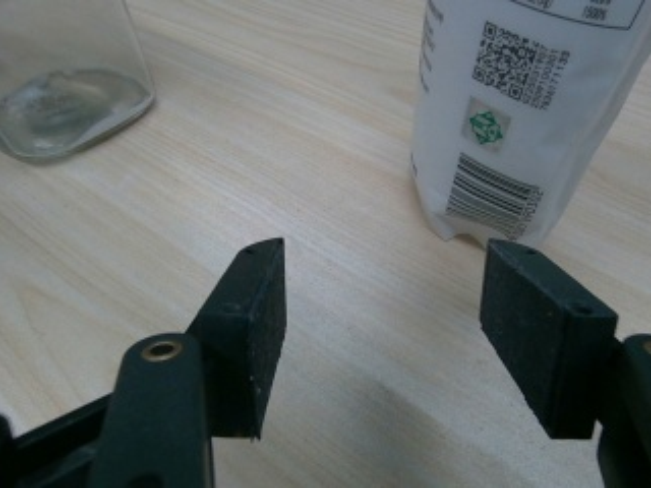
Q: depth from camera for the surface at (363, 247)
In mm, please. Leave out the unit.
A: 163
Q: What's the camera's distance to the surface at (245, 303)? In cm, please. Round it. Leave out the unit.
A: 7
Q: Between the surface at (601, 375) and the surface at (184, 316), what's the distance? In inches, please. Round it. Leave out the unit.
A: 5
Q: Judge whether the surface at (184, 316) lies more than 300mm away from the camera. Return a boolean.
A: false
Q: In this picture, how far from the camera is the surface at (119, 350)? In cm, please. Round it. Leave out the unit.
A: 14
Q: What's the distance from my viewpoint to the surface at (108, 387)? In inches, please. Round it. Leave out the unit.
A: 5
